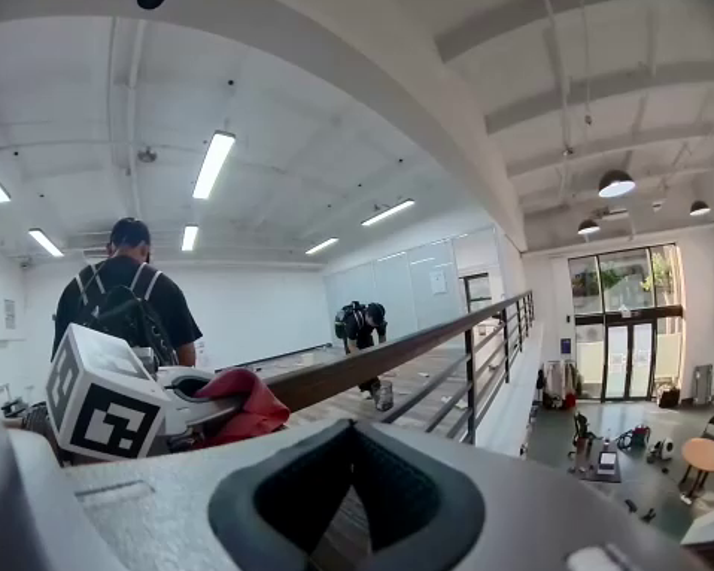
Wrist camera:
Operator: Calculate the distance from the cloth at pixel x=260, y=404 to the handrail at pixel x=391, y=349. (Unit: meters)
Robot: 0.551m
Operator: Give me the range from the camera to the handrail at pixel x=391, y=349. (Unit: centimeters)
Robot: 72.0cm
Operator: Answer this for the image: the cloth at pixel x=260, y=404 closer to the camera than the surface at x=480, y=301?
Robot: Yes
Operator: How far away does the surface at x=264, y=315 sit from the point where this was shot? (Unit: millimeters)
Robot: 5951mm
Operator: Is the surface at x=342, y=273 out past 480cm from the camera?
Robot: Yes
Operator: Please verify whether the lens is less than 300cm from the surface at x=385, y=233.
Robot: No
